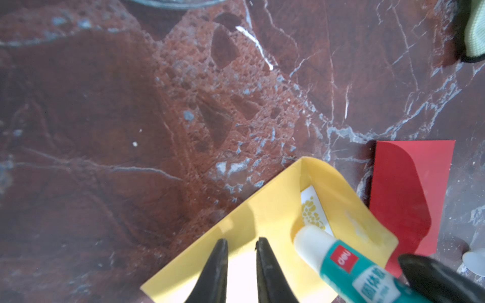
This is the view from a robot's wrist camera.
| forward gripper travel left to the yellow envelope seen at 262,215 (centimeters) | 1.3 |
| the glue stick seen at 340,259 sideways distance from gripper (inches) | right by 2.1 |
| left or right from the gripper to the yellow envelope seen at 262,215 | right |
